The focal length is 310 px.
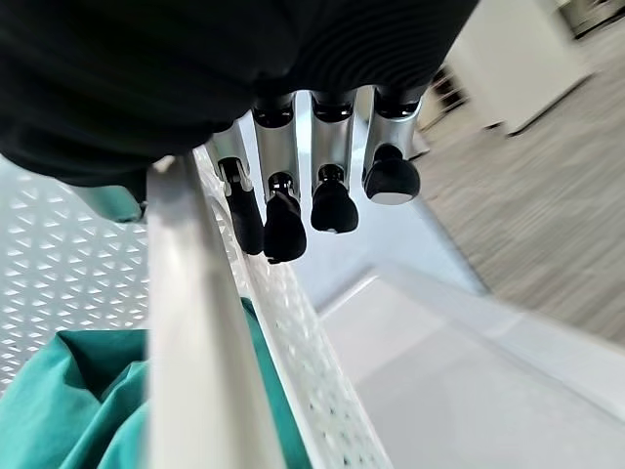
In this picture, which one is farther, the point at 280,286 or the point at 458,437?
the point at 458,437

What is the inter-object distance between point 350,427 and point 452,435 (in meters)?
0.12

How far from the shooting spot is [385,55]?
60 mm

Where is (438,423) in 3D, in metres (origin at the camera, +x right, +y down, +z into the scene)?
(0.097, 0.119, 0.209)

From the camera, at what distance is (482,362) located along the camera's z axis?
0.22 metres

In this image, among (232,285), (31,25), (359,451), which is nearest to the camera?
(31,25)

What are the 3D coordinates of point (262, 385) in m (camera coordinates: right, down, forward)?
(-0.007, 0.028, 0.063)

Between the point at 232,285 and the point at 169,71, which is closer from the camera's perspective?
the point at 169,71

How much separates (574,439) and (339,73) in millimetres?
212

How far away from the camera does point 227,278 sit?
0.220 ft

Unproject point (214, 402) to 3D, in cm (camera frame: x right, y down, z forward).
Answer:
(-1.5, 2.7, 5.5)

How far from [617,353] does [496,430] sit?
3.24 inches

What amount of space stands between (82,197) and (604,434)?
242mm

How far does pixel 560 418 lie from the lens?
168 millimetres

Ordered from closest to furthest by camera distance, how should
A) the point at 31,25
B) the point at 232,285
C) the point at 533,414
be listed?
the point at 31,25, the point at 232,285, the point at 533,414

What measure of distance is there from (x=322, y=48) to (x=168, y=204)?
4.6cm

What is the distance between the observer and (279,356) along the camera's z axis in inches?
4.05

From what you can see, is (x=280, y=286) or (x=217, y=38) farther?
(x=280, y=286)

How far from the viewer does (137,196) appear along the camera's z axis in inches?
3.02

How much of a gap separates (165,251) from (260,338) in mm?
61

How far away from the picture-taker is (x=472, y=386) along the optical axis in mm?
214

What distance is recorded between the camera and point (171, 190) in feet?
0.24

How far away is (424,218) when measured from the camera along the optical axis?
0.51 metres
